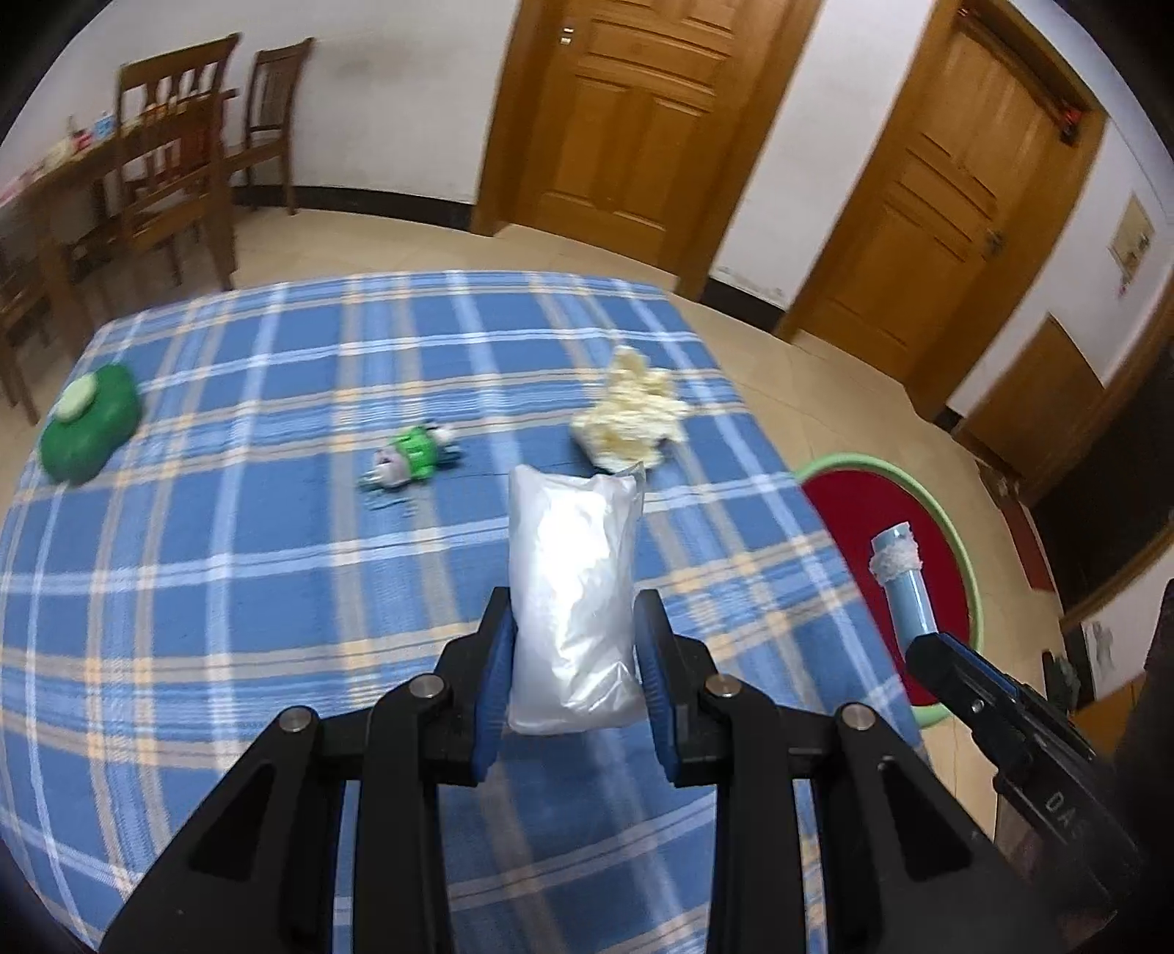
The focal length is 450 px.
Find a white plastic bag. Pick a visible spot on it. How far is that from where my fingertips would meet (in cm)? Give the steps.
Where the fingertips would meet: at (580, 603), depth: about 13.1 cm
White plastic bag: at (572, 528), depth: about 11.3 cm
Forward = object depth - fingertip depth = 11.3 - 13.1 = -1.8 cm
Right of the fingertips: about -0.2 cm
Down from the fingertips: about -2.4 cm
Distance = sqrt(forward^2 + right^2 + down^2) = sqrt((-1.8)^2 + (-0.2)^2 + (-2.4)^2) = 3.0 cm
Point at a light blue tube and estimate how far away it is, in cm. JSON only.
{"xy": [907, 594], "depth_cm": 13.9}
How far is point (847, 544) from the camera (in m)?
0.43
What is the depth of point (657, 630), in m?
0.10
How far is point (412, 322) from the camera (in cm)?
29.0
